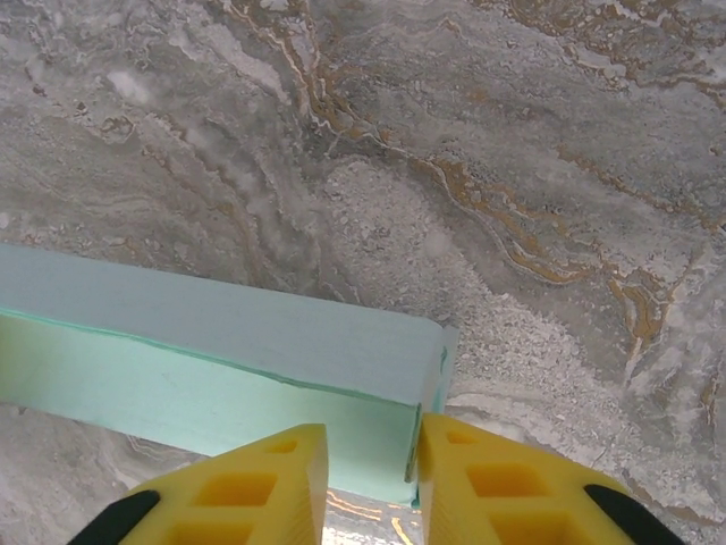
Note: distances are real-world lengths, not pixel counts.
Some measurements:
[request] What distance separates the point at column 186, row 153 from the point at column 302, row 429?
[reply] 20.6 cm.
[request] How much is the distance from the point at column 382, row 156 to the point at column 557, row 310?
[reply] 11.1 cm.
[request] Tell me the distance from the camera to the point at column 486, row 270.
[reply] 20.7 cm.
